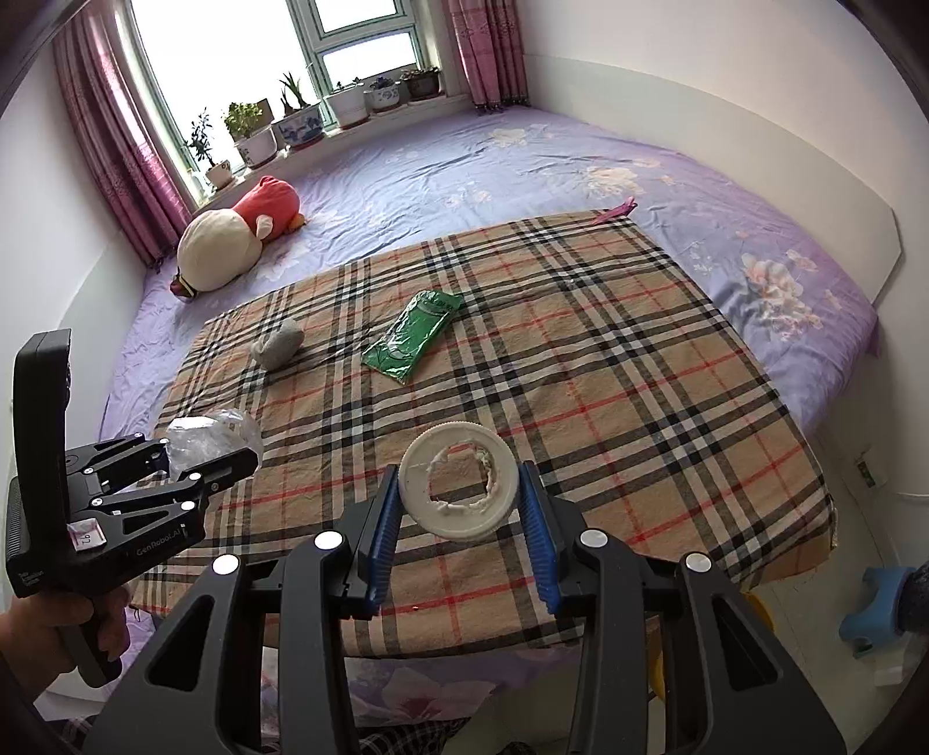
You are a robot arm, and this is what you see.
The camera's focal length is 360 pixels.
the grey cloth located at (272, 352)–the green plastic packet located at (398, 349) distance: 12.1 cm
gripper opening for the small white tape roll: 3.7 cm
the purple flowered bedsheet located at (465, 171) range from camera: 108.4 cm
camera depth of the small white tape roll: 10.4 cm
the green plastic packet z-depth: 26.6 cm
